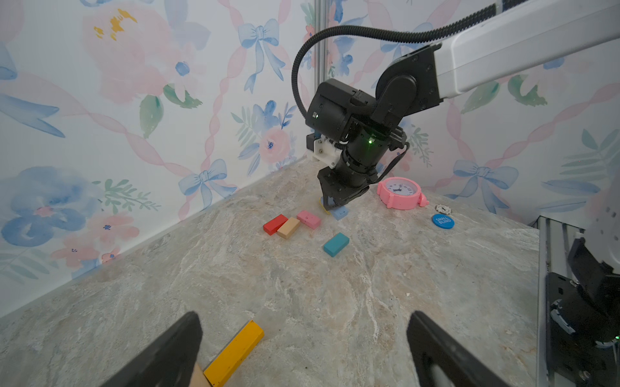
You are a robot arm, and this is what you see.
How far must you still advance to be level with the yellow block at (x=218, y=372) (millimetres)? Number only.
106
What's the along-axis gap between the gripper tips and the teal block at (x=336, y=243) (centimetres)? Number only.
33.3
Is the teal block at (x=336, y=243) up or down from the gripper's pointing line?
down
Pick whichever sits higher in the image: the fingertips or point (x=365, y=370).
the fingertips
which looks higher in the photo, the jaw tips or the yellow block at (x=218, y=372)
the jaw tips
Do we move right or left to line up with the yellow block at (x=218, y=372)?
left
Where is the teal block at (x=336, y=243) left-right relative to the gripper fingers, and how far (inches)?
2.8 right
